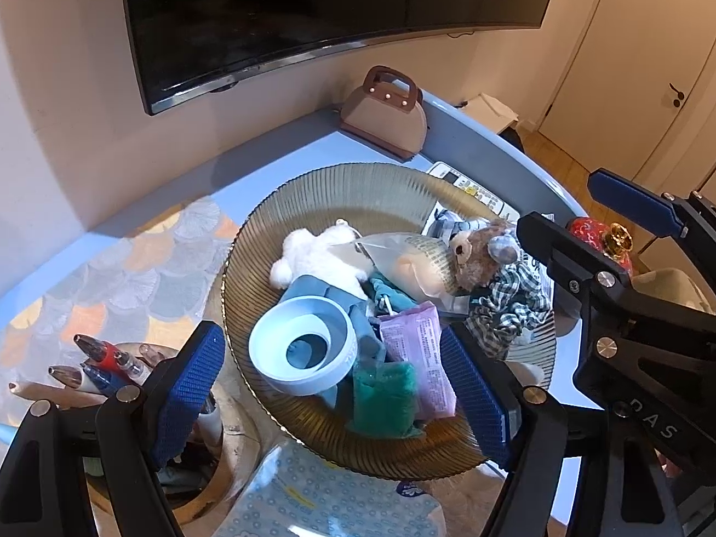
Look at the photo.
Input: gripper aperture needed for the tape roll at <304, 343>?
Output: roughly 6.9 cm
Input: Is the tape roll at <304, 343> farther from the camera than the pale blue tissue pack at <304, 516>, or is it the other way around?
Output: the tape roll
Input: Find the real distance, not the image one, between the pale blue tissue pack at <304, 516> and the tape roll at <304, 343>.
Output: roughly 12.1 cm
